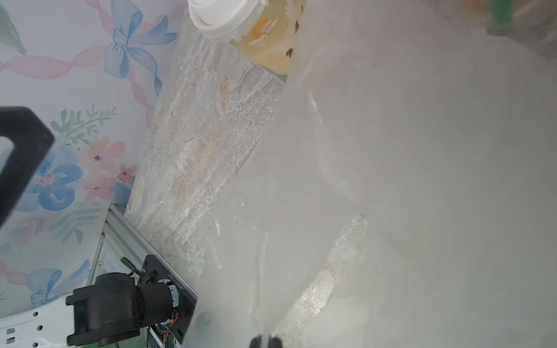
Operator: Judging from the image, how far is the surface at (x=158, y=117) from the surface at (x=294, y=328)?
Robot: approx. 18.8 inches
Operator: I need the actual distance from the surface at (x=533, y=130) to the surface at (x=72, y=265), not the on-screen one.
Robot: approx. 32.8 inches
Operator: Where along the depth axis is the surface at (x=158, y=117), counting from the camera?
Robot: approx. 23.0 inches
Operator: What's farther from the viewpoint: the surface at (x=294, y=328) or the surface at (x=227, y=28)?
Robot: the surface at (x=294, y=328)
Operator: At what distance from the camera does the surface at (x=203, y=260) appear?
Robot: approx. 17.0 inches
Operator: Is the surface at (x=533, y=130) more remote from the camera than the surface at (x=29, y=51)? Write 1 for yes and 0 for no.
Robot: 0
